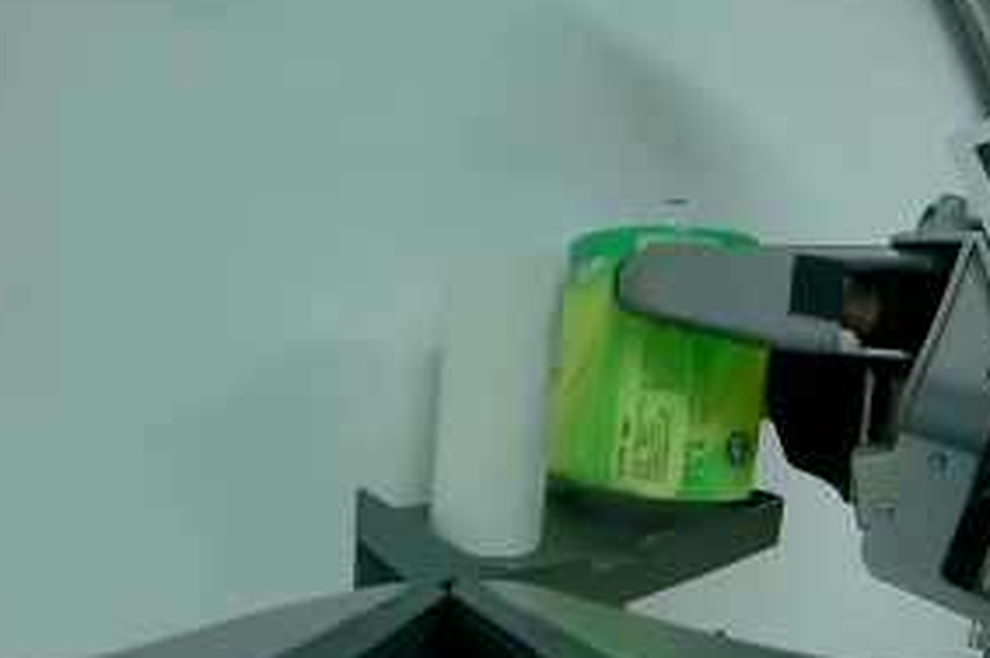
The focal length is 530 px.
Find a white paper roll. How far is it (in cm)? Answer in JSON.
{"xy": [501, 320], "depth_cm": 16.9}
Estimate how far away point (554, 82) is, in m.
0.27
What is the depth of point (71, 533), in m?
0.15
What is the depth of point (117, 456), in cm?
15.9
